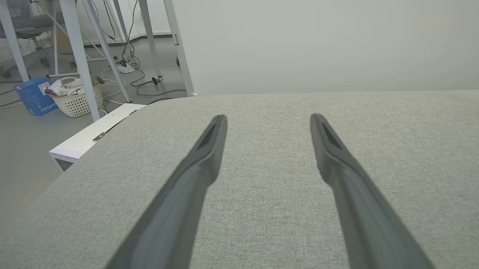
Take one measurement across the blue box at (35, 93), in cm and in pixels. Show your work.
Physical span ≈ 22.9 cm
Edges: (30, 80), (43, 114)
Apparent span = sqrt((43 - 30)^2 + (114 - 80)^2) = 36 px
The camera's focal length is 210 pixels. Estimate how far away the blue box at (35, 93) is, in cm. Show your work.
Depth = focal length * physical span / apparent span = 210 * 22.9 / 36 = 133.6 cm
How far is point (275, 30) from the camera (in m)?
0.63
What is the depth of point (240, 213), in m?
0.23
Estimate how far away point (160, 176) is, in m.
0.28
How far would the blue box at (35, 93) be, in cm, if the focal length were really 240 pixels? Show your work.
Depth = focal length * physical span / apparent span = 240 * 22.9 / 36 = 152.7 cm
